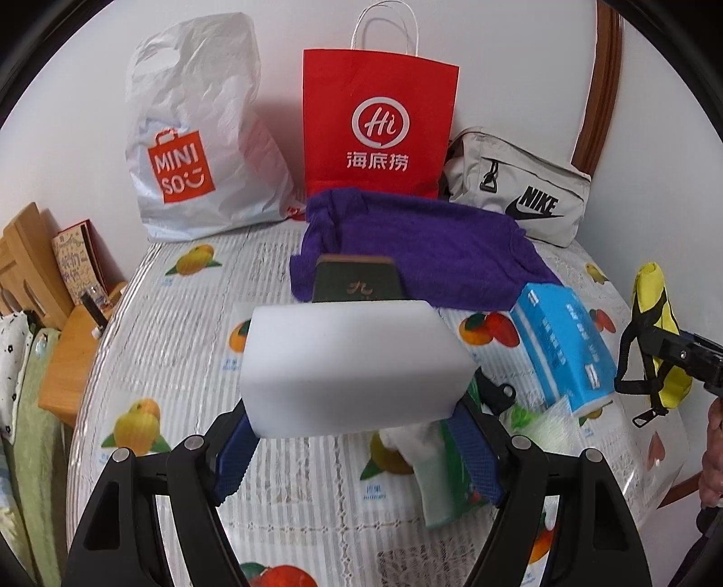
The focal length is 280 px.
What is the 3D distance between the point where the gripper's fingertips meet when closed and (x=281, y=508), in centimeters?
13.0

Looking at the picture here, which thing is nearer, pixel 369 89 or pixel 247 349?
pixel 247 349

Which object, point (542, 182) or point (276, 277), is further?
point (542, 182)

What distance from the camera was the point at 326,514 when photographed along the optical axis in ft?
0.544

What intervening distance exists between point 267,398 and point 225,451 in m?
0.022

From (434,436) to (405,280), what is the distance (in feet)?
0.542

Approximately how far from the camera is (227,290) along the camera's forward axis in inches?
12.03

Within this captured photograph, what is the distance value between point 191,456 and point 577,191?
2.229 ft

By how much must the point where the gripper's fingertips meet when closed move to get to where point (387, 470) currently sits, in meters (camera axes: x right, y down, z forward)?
(0.024, 0.089, 0.063)

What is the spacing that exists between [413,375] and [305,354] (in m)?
0.035

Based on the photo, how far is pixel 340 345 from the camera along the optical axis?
0.302 ft

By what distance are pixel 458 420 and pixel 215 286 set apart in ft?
1.015

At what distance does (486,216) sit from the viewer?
43.2cm

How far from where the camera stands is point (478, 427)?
80 mm

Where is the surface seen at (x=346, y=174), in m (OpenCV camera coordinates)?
(-0.017, -0.222, 0.403)

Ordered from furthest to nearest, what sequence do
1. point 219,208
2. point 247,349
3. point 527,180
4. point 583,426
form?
point 527,180 → point 219,208 → point 583,426 → point 247,349

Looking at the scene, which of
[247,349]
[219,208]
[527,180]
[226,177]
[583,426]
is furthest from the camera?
[527,180]

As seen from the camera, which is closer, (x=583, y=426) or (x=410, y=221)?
(x=583, y=426)

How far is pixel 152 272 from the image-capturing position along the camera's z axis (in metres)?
0.317

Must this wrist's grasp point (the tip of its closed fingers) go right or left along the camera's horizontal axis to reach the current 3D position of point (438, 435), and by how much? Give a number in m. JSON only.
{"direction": "right", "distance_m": 0.059}

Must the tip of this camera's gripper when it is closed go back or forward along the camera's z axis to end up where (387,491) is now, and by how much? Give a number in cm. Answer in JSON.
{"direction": "forward", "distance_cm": 5.1}

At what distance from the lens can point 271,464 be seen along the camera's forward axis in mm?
189

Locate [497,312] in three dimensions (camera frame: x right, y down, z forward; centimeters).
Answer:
(17.7, -0.2, 31.9)

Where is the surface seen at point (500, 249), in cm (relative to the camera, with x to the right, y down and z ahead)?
(23.7, -10.7, 40.7)

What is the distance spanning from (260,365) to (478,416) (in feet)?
0.248

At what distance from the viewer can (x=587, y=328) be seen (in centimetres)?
23.2

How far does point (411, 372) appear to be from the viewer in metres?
0.086
